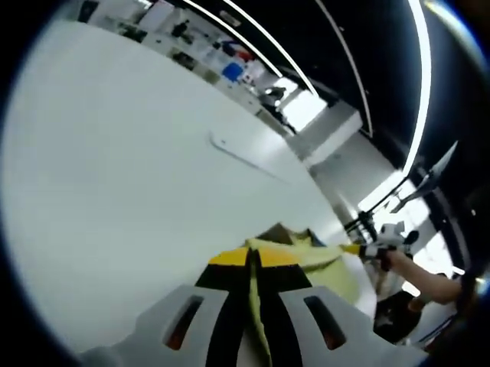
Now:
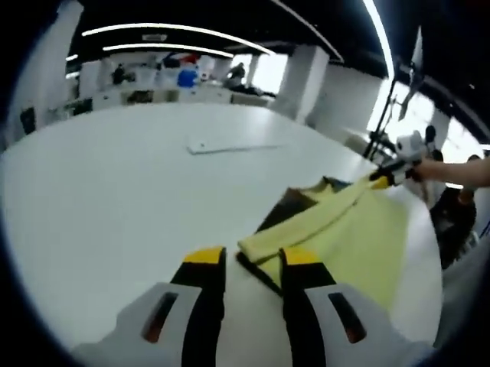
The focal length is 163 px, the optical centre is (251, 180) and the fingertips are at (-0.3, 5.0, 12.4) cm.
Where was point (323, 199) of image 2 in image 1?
[301, 246]
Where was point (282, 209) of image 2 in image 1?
[268, 237]
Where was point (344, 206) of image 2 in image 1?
[314, 263]
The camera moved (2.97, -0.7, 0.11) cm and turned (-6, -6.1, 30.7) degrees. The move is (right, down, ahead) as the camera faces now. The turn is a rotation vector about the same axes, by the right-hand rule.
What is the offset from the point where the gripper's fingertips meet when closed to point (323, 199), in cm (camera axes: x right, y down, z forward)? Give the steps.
Same point in image 1: (301, 246)
Lens distortion: too large to triangulate
Depth ~ 25.2 cm
Right of the camera ~ 12.0 cm
Down from the camera ~ 3.1 cm
Offset = (right, down, depth) - fingertips = (12.0, 3.1, 25.2) - (-0.3, 5.0, 12.4) = (12.3, -1.9, 12.8) cm
Would the fingertips close on that exact spot? no
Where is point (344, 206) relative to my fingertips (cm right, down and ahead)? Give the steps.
Same point in image 1: (314, 263)
Lens distortion: too large to triangulate
Depth ~ 23.6 cm
Right of the camera ~ 15.5 cm
Down from the camera ~ 4.4 cm
Offset = (right, down, depth) - fingertips = (15.5, 4.4, 23.6) - (-0.3, 5.0, 12.4) = (15.8, -0.6, 11.2) cm
Would the fingertips close on that exact spot? no
